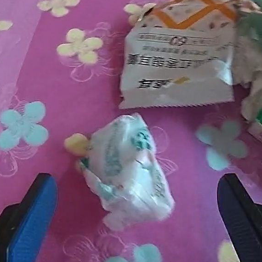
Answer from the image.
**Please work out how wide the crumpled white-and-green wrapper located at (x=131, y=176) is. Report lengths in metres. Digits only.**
0.036

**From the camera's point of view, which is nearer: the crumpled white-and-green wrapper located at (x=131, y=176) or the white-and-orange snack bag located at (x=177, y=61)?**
crumpled white-and-green wrapper

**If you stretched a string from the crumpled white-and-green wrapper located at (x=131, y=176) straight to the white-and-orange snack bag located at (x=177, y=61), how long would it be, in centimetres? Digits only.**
9.7

